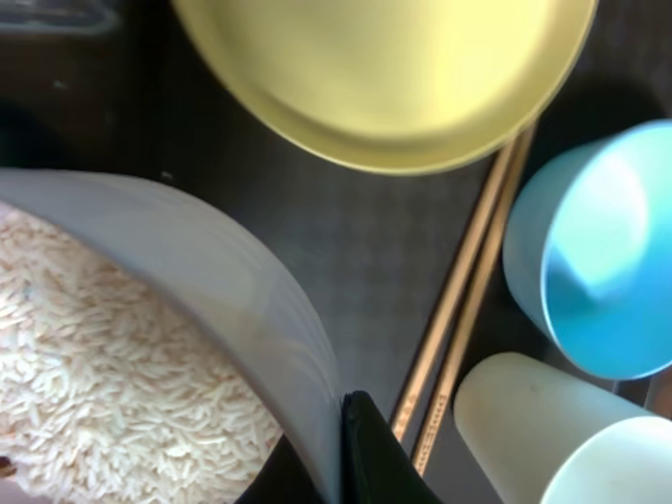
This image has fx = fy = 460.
Query: Quick one: the spot at pixel (x=590, y=354) nearer the lens than the spot at pixel (x=325, y=151)?
a: Yes
b: No
Result: b
Query: the camera and the spot at pixel (x=412, y=304) more than 10 cm apart?
a: Yes
b: No
Result: a
Query: By how much does the camera's distance to the spot at pixel (x=549, y=153) exceed its distance to the spot at pixel (x=118, y=119)?
a: 9.9 cm
b: 3.3 cm
c: 5.7 cm
Result: c
Query: Given 50 cm, is the spot at pixel (x=574, y=325) nearer the camera than that?
a: No
b: Yes
Result: b
